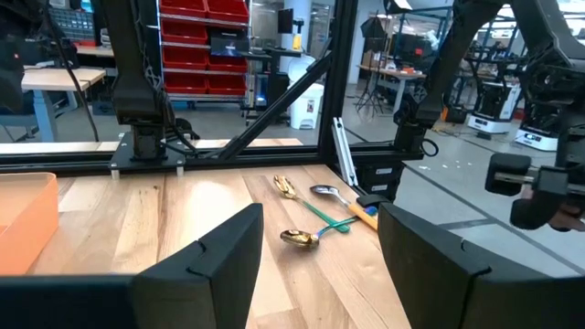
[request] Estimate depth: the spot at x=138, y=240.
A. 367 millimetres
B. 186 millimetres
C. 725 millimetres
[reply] A
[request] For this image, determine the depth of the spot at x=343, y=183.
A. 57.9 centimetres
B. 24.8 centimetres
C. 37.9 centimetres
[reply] A
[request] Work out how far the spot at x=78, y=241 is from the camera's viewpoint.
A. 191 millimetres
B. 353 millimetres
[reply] B
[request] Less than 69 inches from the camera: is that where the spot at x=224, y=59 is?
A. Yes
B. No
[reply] B
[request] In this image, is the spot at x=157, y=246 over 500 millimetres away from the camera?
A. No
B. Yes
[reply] A
